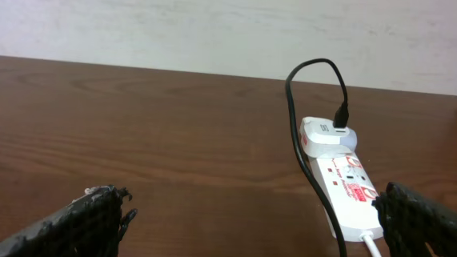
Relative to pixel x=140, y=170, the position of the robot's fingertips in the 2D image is lower.
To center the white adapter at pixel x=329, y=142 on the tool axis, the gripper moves 4 inches to the right and 4 inches down.
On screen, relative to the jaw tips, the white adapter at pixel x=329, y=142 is higher.
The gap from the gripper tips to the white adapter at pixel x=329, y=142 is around 11 inches.
